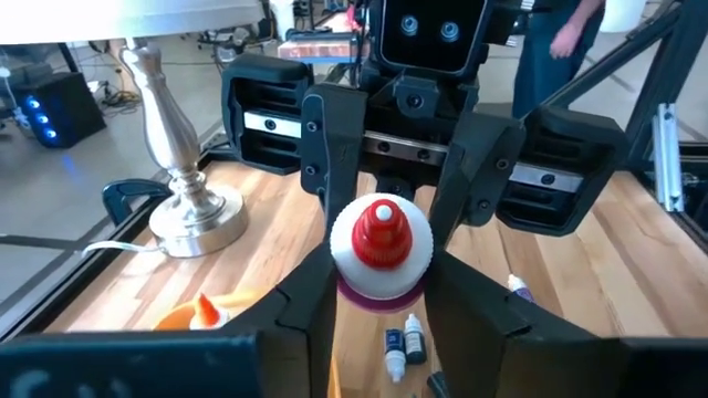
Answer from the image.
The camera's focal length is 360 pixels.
- the bottle located at (416, 353) offset from the gripper tips along pointing direction: 15.7 centimeters
- Aim at the orange tray located at (173, 318) image vertical direction: Down
- the orange tray located at (173, 318) depth: 28.9 centimeters
- end effector centering move for the bottle located at (416, 353): 4.3 centimeters right and 18.0 centimeters down
- the orange tray located at (173, 318) sideways distance from gripper: 15.9 centimeters left
